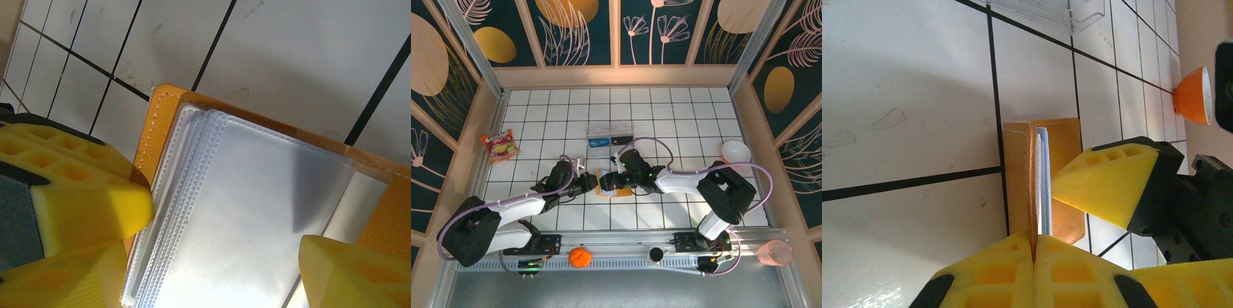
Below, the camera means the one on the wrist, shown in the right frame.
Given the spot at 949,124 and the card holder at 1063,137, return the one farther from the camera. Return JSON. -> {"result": "card holder at 1063,137"}
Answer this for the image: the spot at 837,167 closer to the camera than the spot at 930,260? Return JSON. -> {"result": true}
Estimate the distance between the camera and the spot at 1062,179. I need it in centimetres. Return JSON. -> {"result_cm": 14.9}
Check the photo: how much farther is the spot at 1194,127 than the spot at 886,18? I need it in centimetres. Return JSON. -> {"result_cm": 50.9}
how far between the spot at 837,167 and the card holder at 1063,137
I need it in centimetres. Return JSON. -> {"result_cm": 13.3}
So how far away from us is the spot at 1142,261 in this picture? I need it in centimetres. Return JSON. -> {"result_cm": 33.6}
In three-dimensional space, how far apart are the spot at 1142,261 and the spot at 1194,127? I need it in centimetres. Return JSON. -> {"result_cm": 44.2}
